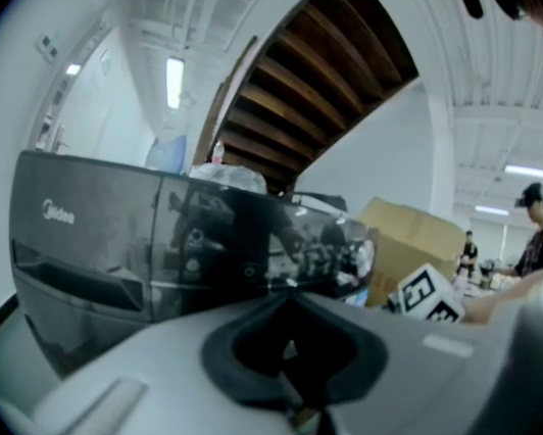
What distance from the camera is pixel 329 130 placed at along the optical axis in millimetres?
1609

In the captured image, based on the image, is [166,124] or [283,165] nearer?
[166,124]

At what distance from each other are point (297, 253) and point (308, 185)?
2.042 metres

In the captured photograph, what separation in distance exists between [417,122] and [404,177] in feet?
1.919

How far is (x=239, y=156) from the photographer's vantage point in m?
1.837

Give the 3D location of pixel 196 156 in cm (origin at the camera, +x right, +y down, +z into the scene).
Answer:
(-84.1, -67.0, 157.7)

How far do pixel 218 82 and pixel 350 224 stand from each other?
2522 millimetres

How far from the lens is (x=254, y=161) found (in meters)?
1.962

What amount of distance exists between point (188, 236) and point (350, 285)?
252 mm

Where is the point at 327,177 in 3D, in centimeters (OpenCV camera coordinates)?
(69.4, -51.2, 181.8)

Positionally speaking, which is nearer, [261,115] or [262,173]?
[261,115]

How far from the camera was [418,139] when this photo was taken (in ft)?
3.091

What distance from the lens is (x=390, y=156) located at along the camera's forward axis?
117.7 centimetres

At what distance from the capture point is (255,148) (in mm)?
1703

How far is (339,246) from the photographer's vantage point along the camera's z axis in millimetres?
202

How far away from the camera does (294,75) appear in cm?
104.6

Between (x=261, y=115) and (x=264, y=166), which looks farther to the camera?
(x=264, y=166)
